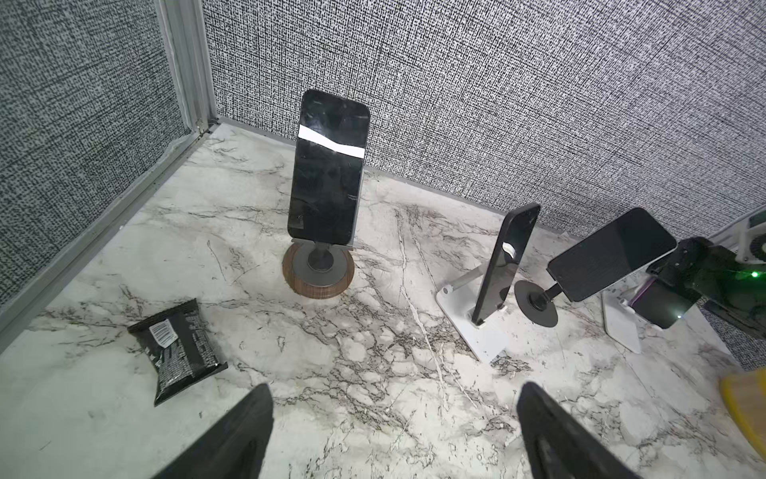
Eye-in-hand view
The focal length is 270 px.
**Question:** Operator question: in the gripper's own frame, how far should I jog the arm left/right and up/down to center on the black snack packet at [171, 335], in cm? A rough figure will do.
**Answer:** 20 centimeters left, 9 centimeters down

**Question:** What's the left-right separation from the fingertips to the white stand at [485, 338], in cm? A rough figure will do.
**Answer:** 13 centimeters right

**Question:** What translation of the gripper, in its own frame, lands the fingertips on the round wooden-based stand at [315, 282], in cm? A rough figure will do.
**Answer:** 10 centimeters left, 10 centimeters down, 22 centimeters forward

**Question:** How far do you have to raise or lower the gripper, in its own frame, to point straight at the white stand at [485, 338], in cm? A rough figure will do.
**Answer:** 19 centimeters down

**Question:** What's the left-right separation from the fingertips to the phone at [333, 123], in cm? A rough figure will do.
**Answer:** 6 centimeters left

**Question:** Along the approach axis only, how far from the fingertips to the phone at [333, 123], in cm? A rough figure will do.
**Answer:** 24 centimeters

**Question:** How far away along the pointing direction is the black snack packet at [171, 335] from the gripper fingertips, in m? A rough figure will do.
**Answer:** 0.13 meters

